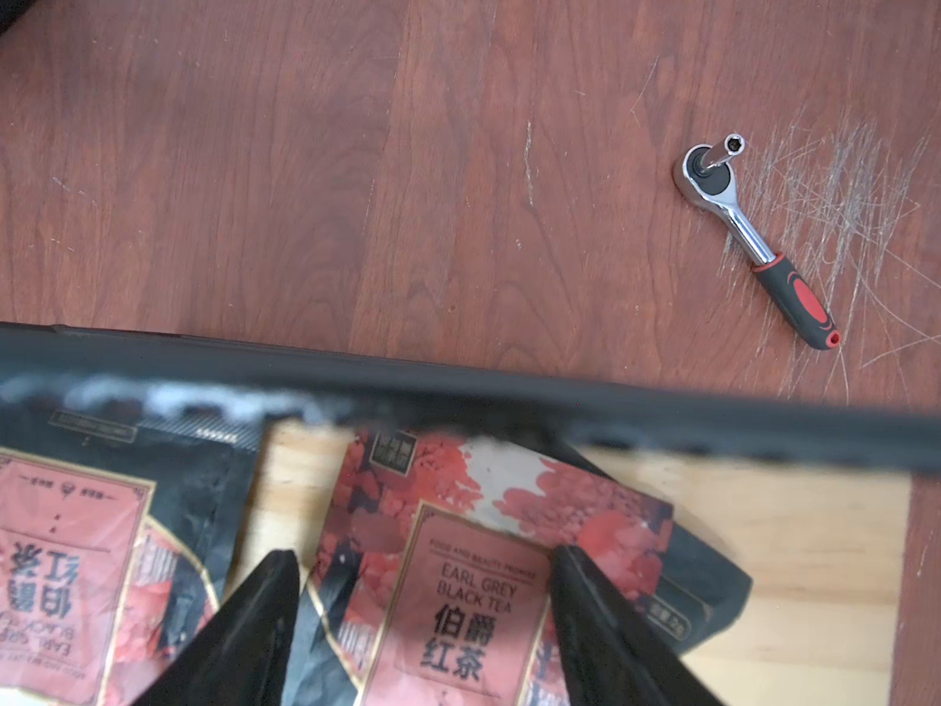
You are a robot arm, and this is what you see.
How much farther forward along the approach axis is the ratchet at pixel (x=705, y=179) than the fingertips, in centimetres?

22.0 cm

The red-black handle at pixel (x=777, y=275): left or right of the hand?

right

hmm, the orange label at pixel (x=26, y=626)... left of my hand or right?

left

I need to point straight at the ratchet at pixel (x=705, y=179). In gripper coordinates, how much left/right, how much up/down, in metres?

0.178 m right, 0.063 m up

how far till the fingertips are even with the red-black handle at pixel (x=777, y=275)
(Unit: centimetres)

19.5 cm

